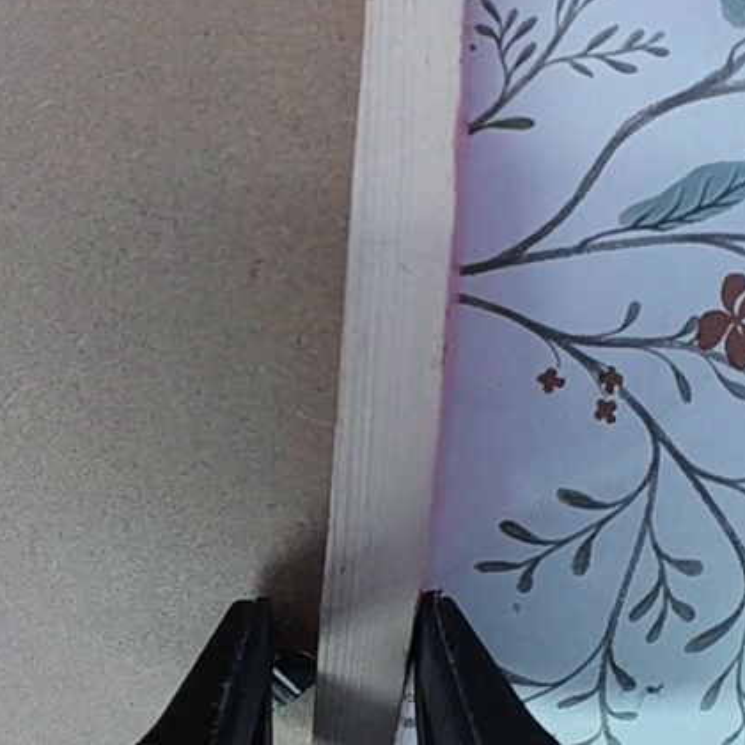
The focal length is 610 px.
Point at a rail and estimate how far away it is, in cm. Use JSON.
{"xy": [394, 249], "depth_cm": 8.9}
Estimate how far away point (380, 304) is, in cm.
9.0
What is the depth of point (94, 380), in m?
0.106
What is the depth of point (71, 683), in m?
0.114
